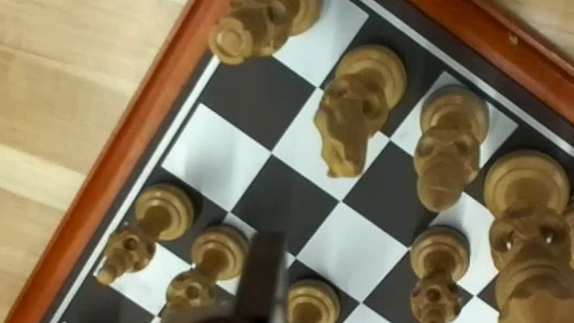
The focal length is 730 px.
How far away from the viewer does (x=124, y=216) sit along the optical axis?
1.236ft

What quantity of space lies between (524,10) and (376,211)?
11.1 centimetres

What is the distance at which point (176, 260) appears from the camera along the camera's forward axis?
0.38 m

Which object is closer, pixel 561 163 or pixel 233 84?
pixel 561 163

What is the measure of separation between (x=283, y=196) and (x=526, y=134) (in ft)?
0.38

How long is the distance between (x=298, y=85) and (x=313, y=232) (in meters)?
0.07

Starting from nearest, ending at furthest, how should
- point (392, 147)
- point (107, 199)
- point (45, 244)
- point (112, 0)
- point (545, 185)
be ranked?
point (545, 185)
point (392, 147)
point (112, 0)
point (107, 199)
point (45, 244)

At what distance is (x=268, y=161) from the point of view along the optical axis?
0.34 meters

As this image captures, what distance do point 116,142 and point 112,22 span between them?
0.06 metres

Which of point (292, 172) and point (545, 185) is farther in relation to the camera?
point (292, 172)

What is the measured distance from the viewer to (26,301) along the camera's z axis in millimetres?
421

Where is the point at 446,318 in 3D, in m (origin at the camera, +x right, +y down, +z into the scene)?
(0.070, 0.069, 0.313)

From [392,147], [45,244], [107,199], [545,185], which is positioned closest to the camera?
[545,185]

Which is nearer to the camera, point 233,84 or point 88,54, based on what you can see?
point 233,84

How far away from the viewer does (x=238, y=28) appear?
243mm

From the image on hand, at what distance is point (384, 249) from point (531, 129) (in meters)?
0.09

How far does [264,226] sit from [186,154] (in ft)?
0.17

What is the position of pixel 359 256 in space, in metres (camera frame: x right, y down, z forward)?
(0.035, 0.046, 0.348)

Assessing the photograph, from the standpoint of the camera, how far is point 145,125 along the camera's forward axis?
364 millimetres

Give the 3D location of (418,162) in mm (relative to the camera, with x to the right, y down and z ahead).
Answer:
(48, 1, 263)

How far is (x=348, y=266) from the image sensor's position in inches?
13.85

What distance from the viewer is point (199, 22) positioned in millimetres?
338

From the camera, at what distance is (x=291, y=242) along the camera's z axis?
1.168 ft
